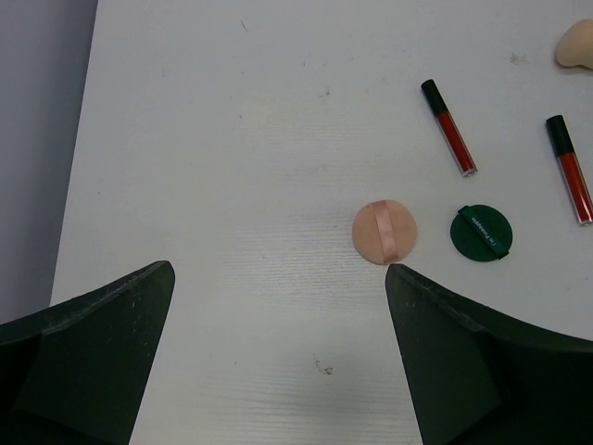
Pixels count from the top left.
1. If you cut the photo vertically between the sponge near column 576, row 44 and the compact near column 384, row 231, would the compact near column 384, row 231 be on the left-hand piece?
Yes
2. With the photo rotated by two full turns, is the sponge near column 576, row 44 to the left or right of the compact near column 384, row 231?
Right
3. Which is nearer to bumping into the top border of the picture: the sponge near column 576, row 44 or the compact near column 384, row 231?
The sponge
